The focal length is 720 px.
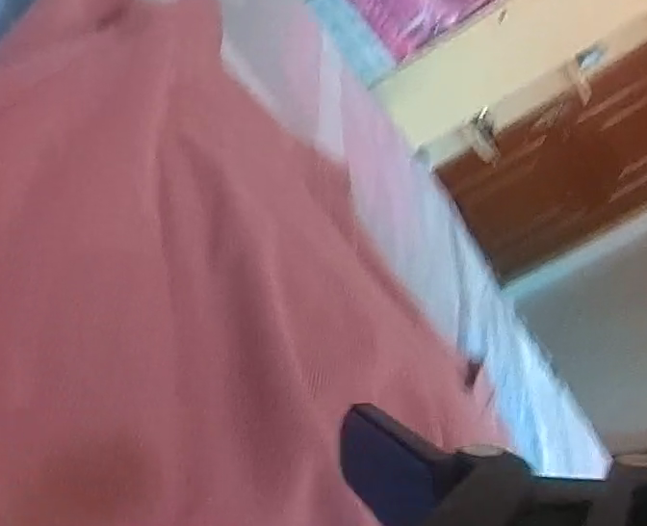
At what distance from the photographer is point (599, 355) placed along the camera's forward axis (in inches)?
124.88

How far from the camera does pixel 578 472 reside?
654mm

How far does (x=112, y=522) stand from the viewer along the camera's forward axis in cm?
14.4

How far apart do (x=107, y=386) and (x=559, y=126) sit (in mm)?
3315

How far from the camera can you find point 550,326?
3.492 m

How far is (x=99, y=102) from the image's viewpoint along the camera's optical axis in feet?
0.663

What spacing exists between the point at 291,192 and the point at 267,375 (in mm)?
114

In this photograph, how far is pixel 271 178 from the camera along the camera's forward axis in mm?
295

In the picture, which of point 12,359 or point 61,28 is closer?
point 12,359

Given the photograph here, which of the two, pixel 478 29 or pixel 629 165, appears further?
pixel 629 165

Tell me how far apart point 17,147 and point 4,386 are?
0.063 m

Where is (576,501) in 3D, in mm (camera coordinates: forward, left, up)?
(94, -38, -33)

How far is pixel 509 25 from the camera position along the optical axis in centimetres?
246.4

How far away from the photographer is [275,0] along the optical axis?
0.465m

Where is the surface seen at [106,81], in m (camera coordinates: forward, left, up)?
(0.211, 0.066, 0.057)

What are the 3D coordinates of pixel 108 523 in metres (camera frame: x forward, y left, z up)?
(0.143, 0.044, -0.057)

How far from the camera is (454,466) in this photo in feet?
0.352

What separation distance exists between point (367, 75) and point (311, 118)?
7.396 feet

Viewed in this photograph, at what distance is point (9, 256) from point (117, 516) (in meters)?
0.064

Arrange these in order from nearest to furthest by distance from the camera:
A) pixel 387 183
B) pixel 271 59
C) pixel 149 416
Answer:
1. pixel 149 416
2. pixel 271 59
3. pixel 387 183

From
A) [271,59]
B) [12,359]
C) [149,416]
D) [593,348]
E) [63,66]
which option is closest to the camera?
[12,359]

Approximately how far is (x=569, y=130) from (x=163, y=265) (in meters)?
3.301

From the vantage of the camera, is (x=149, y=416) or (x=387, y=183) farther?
(x=387, y=183)
